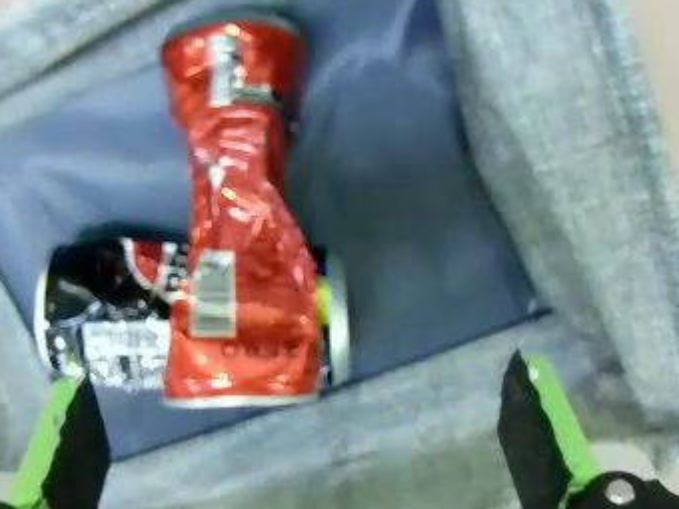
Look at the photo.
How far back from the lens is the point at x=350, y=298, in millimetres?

Around 296 millimetres

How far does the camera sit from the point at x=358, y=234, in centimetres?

Around 28.7 centimetres

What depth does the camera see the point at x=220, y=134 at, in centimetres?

Around 21.6 centimetres

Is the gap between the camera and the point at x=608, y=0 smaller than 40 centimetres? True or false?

True

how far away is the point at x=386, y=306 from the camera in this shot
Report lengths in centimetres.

Around 29.8 centimetres

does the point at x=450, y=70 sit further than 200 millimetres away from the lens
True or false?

True

